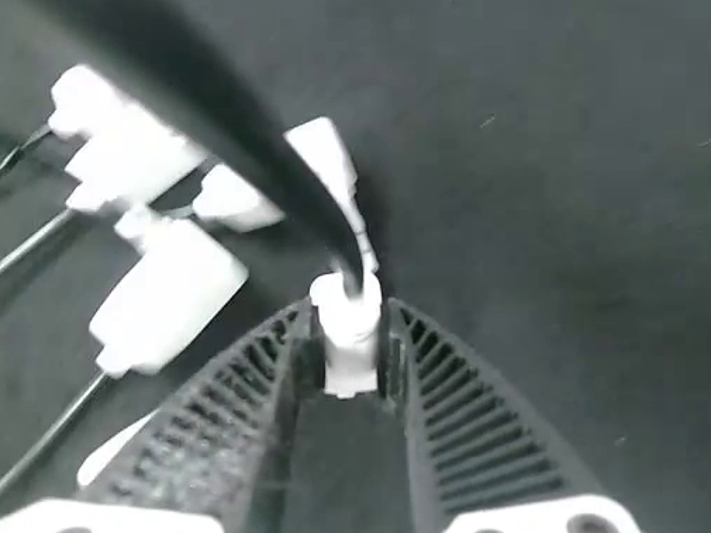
Question: the small white two-prong plug at (x=345, y=343) or the spot at (x=193, y=314) nearer to camera
A: the small white two-prong plug at (x=345, y=343) B: the spot at (x=193, y=314)
Answer: A

Question: From the camera, how far is the spot at (x=217, y=374)?
A: 225 millimeters B: 50 millimeters C: 107 millimeters D: 476 millimeters
Answer: C

Question: Depth of the spot at (x=593, y=27) from the viewer?
A: 249 millimeters B: 177 millimeters
Answer: A

Question: How far into the scene is the spot at (x=375, y=449), counting from the camera?
A: 216 millimeters B: 331 millimeters
Answer: A

Question: hey which is further back, the spot at (x=211, y=287) or the spot at (x=273, y=359)
A: the spot at (x=273, y=359) B: the spot at (x=211, y=287)
Answer: B

Question: From where this photo was taken, how far away is the spot at (x=182, y=263)?
A: 224 millimeters B: 471 millimeters C: 325 millimeters D: 682 millimeters
Answer: A

